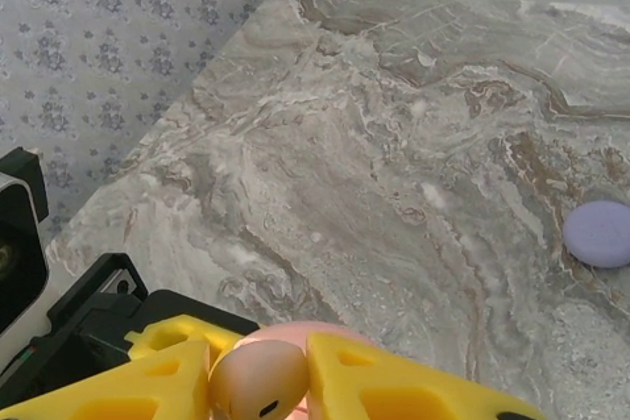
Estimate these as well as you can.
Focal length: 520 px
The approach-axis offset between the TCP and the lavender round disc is 9.0 in.
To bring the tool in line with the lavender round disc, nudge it right.
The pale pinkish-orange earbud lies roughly 0.4 in from the fingertips.
